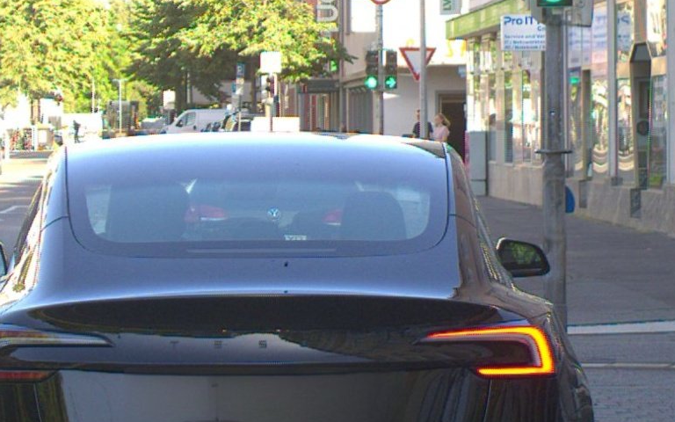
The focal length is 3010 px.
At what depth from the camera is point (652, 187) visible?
4305 centimetres

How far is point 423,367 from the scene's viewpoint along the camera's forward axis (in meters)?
7.45

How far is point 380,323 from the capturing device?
7512 mm

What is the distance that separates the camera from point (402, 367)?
24.5ft

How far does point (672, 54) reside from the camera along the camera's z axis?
145ft

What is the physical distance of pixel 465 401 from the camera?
24.6 ft
